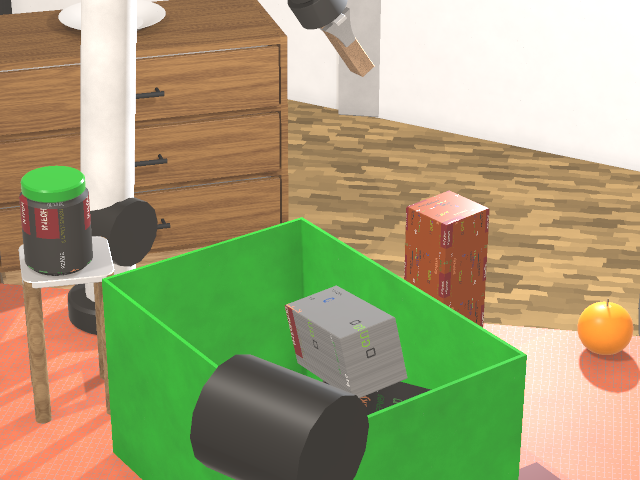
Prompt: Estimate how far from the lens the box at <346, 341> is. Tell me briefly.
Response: Estimated at 1.56 metres.

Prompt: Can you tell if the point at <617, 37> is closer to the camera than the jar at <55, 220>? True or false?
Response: False

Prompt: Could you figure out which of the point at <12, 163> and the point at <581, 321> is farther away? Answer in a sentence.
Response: The farther one is the point at <12, 163>.

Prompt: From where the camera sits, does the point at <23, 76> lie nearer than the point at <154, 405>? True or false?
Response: False

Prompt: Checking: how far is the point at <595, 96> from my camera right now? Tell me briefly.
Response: About 4.68 metres.

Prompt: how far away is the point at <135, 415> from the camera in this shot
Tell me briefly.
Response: 1.74 metres.

